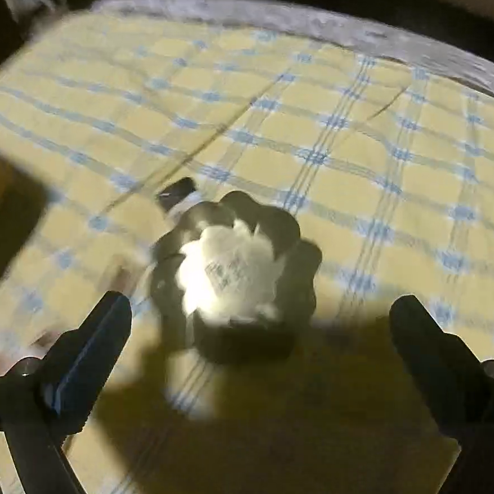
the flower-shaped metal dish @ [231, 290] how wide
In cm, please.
Somewhere near 7.8 cm.
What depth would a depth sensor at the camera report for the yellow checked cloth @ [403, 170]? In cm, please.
The depth is 18.8 cm.
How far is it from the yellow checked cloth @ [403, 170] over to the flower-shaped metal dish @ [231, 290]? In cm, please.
The distance is about 11.6 cm.
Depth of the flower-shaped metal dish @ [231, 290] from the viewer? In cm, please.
About 15.4 cm.
